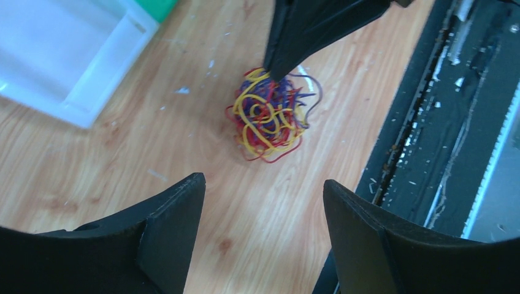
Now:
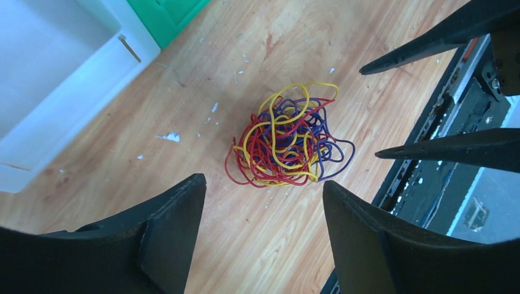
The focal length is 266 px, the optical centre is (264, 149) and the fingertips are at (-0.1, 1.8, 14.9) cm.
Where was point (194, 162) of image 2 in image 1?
[202, 107]
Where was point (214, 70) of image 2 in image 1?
[206, 36]
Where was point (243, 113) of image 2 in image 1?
[234, 64]
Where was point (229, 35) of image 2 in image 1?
[213, 8]
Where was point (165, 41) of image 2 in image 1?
[160, 17]
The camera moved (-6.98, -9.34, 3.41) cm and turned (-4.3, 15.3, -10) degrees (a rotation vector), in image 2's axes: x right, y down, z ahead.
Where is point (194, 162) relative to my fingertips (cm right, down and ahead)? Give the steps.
In image 1: (202, 107)
Lens distortion: small
With the camera's turn undone = (202, 107) rotated by (4.3, -15.3, 10) degrees = (130, 63)
Parallax in y = 63 - 162 = -99 px
Pixels from centre = 63 - 149 = -86 px
Depth = (focal length × move down - pixels from centre × move ahead) / parallax = (266 × (-9.34) - (-86) × 3.41) / (-99) = (-2484.44 - (-293.26)) / (-99) = -2191.18 / (-99) = 22.1 cm
Right of the camera = (x - centre x) × depth / focal length = (194 - 264) × 22.1 / 266 = -5.8 cm
Down from the camera = (y - centre y) × depth / focal length = (162 - 149) × 22.1 / 266 = 1.1 cm
Offset = (right, down, depth) - fingertips = (-5.8, 1.1, 22.1) - (-0.1, 1.8, 14.9) = (-5.7, -0.7, 7.2) cm
If I closed now, would that point be between the fingertips? no
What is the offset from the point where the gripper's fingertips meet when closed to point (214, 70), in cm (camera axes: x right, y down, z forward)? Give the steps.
In image 1: (206, 36)
Lens distortion: small
With the camera's turn undone = (206, 36) rotated by (4.3, -15.3, 10) degrees = (148, -17)
Parallax in y = -17 - 70 = -87 px
Pixels from centre = -17 - 149 = -166 px
Depth = (focal length × move down - pixels from centre × move ahead) / parallax = (266 × (-9.34) - (-166) × 3.41) / (-87) = (-2484.44 - (-566.06)) / (-87) = -1918.38 / (-87) = 22.1 cm
Right of the camera = (x - centre x) × depth / focal length = (214 - 264) × 22.1 / 266 = -4.2 cm
Down from the camera = (y - centre y) × depth / focal length = (70 - 149) × 22.1 / 266 = -6.6 cm
Offset = (right, down, depth) - fingertips = (-4.2, -6.6, 22.1) - (-0.1, 1.8, 14.9) = (-4.1, -8.4, 7.2) cm
If I closed now, would that point be between the fingertips? no
